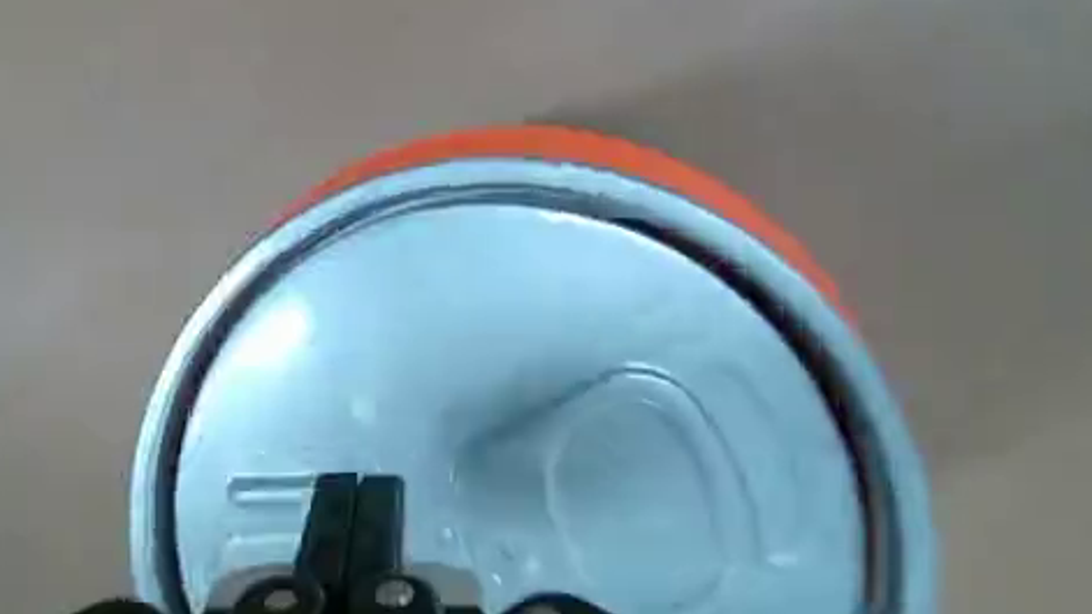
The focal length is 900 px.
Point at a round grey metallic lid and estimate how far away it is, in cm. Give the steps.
Location: (615, 436)
Opposite edges: (178, 350), (898, 485)
Size in the image = sqrt((898 - 178)**2 + (485 - 350)**2) = 733 px
Actual size ~ 13.1 cm
Distance = focal length * actual size / size in the image = 900 * 13.1 / 733 = 16.1 cm
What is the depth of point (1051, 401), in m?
0.351
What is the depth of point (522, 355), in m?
0.164
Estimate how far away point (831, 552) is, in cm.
15.6
